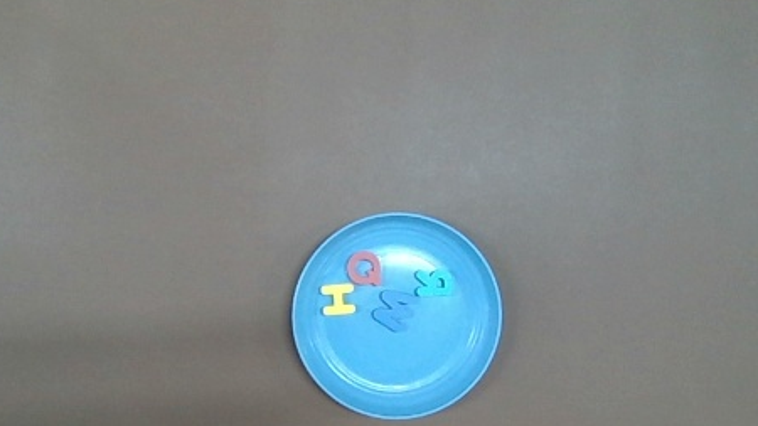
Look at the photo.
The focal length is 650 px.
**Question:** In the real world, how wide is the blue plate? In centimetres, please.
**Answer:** 19.6cm

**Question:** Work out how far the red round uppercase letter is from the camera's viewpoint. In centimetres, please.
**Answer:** 62.6cm

